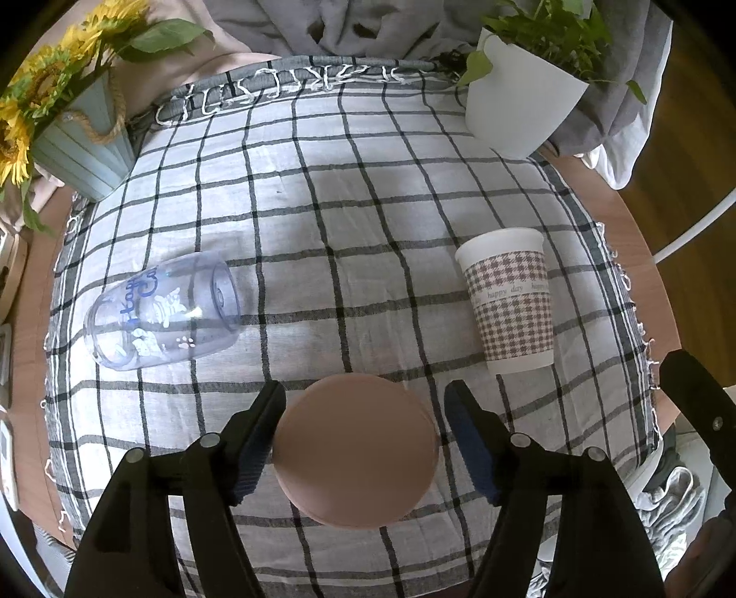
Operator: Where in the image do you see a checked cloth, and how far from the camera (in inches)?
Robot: [350, 221], 9.4 inches
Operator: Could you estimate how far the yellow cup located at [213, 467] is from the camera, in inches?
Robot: Not in this picture
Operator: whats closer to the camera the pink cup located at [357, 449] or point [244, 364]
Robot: The pink cup located at [357, 449]
